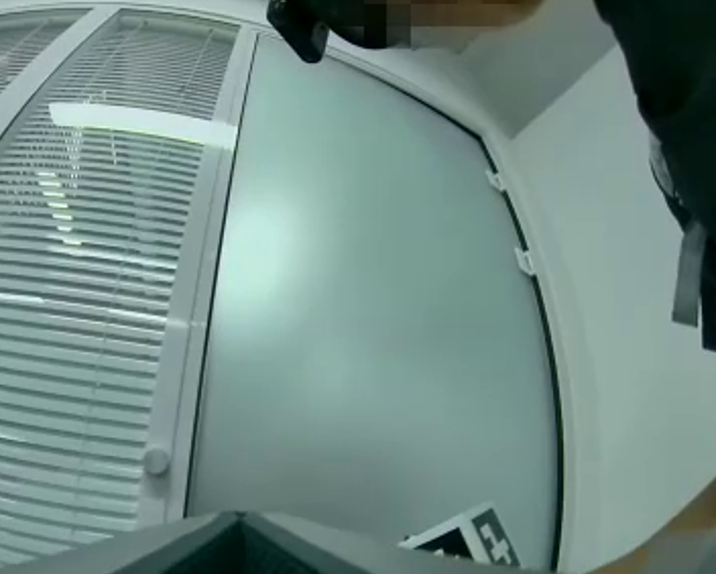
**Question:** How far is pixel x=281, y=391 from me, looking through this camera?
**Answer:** Pixel x=281, y=391 sits about 0.396 m away.

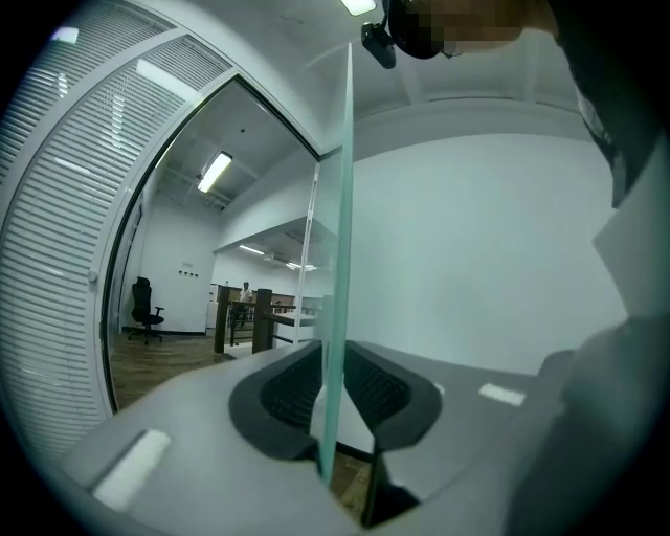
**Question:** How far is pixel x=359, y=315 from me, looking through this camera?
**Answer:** Pixel x=359, y=315 sits about 0.973 m away.

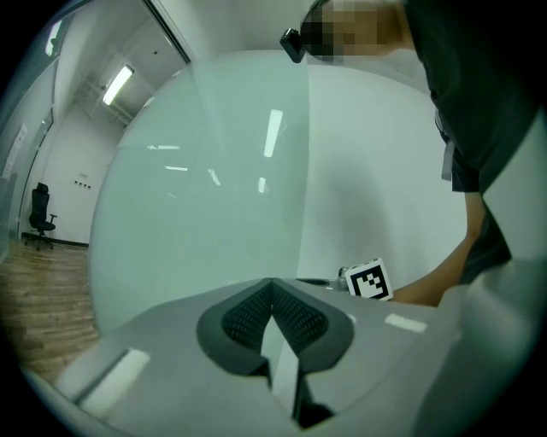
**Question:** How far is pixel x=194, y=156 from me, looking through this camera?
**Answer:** Pixel x=194, y=156 sits about 0.378 m away.

